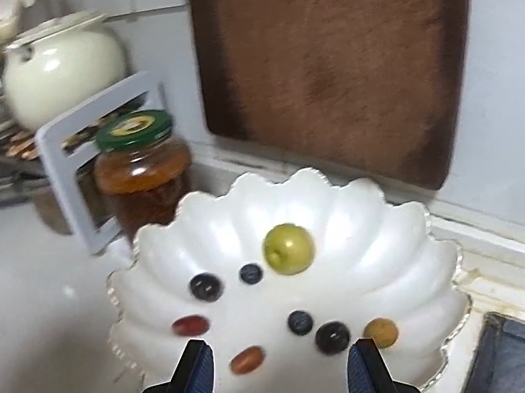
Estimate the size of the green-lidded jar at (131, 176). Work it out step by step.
Actual span ≈ 9.5 cm
Endpoints: (101, 192), (187, 147)
Span in the image = sqrt((187 - 101)^2 + (192 - 147)^2) = 97 px
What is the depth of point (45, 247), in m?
0.48
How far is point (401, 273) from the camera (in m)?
0.36
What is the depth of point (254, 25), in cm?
34.0
